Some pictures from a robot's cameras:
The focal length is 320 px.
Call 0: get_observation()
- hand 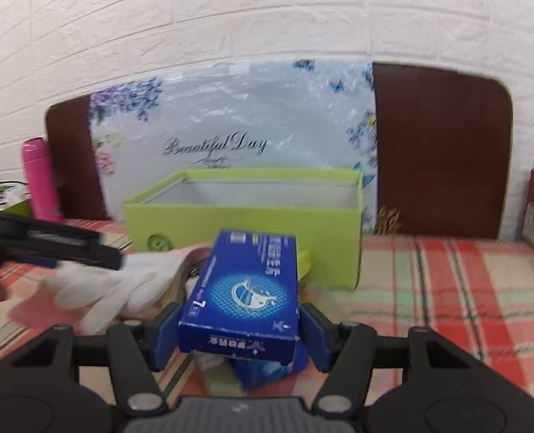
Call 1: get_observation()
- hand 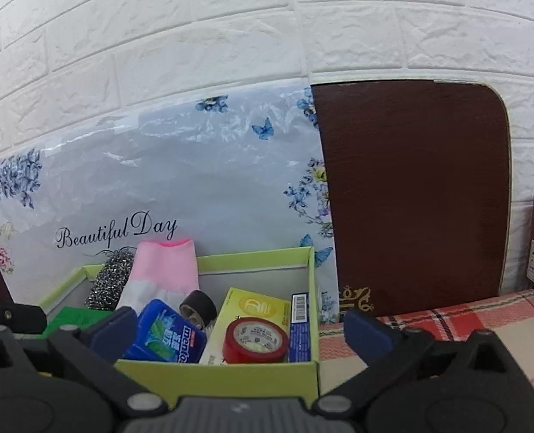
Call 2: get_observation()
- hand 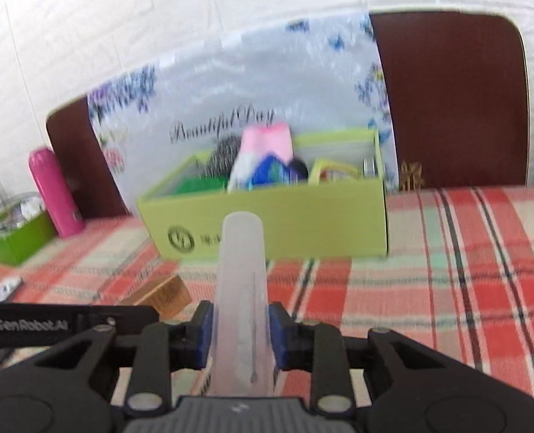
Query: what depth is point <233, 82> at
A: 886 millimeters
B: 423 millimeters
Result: B
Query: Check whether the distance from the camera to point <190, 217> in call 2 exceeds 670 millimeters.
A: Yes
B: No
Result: B
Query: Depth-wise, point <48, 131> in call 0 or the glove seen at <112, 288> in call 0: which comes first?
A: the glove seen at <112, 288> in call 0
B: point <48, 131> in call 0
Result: A
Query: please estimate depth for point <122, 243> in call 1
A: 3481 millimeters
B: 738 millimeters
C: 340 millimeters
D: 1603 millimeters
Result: C
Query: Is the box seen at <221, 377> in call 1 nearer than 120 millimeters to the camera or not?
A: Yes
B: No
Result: B
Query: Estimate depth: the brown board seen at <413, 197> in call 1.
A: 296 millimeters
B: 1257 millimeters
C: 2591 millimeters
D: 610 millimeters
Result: A
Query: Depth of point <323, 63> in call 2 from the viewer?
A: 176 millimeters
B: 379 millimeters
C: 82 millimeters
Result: B
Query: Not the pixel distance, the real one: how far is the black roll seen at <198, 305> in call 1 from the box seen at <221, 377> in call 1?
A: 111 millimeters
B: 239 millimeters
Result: A
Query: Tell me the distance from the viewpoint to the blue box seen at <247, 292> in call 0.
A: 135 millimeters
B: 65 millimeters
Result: A
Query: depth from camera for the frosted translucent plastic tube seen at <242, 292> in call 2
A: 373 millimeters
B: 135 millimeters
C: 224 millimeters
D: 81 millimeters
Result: B
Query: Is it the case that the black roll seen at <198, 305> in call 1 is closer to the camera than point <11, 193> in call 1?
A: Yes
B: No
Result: A
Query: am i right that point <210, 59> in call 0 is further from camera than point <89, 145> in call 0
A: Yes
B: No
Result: B
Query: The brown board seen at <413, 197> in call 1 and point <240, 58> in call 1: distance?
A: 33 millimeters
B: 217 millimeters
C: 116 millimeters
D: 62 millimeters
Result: B
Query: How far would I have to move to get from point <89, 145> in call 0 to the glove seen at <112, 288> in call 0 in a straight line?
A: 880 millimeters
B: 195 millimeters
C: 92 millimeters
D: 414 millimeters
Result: D
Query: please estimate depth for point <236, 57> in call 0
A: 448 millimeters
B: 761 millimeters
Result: A
